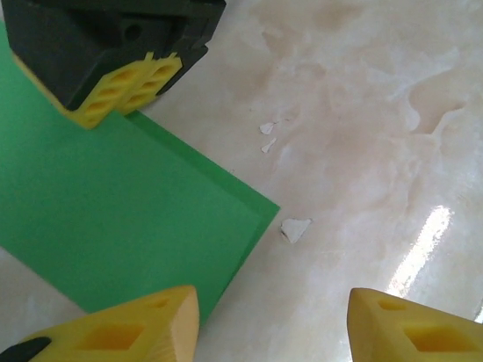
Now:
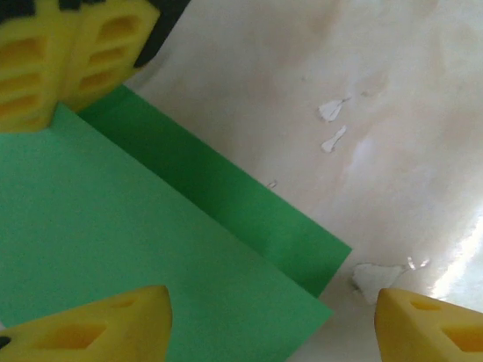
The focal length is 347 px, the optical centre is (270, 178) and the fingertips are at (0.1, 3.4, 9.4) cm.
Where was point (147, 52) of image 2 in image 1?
[166, 87]
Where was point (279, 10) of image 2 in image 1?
[237, 70]
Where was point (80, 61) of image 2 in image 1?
[139, 85]
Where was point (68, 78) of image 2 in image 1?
[128, 94]
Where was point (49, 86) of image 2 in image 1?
[118, 96]
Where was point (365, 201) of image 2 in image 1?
[288, 181]
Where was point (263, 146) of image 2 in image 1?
[226, 148]
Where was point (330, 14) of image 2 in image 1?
[266, 75]
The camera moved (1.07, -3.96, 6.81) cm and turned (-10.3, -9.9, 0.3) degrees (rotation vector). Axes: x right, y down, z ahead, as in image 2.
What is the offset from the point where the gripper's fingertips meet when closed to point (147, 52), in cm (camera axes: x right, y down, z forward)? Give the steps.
Same point in image 1: (166, 87)
Lens distortion: small
With the camera's turn undone = (166, 87) rotated by (10.3, 9.9, -0.3) degrees = (224, 21)
Parallax in x = 224 - 147 = 77 px
Pixels from centre = 224 - 270 = -46 px
Depth = (focal length * move right - pixels from centre * move ahead) / parallax = (347 * 1.07 - (-46) * 6.81) / 77 = (371.29 - (-313.26)) / 77 = 684.55 / 77 = 8.9 cm
Right of the camera = (x - centre x) * depth / focal length = (147 - 270) * 8.9 / 347 = -3.2 cm
Down from the camera = (y - centre y) * depth / focal length = (52 - 178) * 8.9 / 347 = -3.2 cm
Offset = (right, down, depth) - fingertips = (-3.2, -3.2, 8.9) - (0.1, 3.4, 9.4) = (-3.3, -6.6, -0.5) cm
If I closed now, would that point be between the fingertips? no
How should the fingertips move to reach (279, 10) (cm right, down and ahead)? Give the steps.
Same point in image 1: (237, 70)
Lens distortion: small
With the camera's turn undone = (237, 70) rotated by (10.3, 9.9, -0.3) degrees = (296, -3)
Parallax in x = 296 - 279 = 17 px
Pixels from centre = 296 - 270 = 26 px
Depth = (focal length * move right - pixels from centre * move ahead) / parallax = (347 * 1.07 - 26 * 6.81) / 17 = (371.29 - 177.06) / 17 = 194.23 / 17 = 11.4 cm
Right of the camera = (x - centre x) * depth / focal length = (279 - 270) * 11.4 / 347 = 0.3 cm
Down from the camera = (y - centre y) * depth / focal length = (10 - 178) * 11.4 / 347 = -5.5 cm
Offset = (right, down, depth) - fingertips = (0.3, -5.5, 11.4) - (0.1, 3.4, 9.4) = (0.2, -8.9, 2.0) cm
If I closed now, would that point be between the fingertips? no
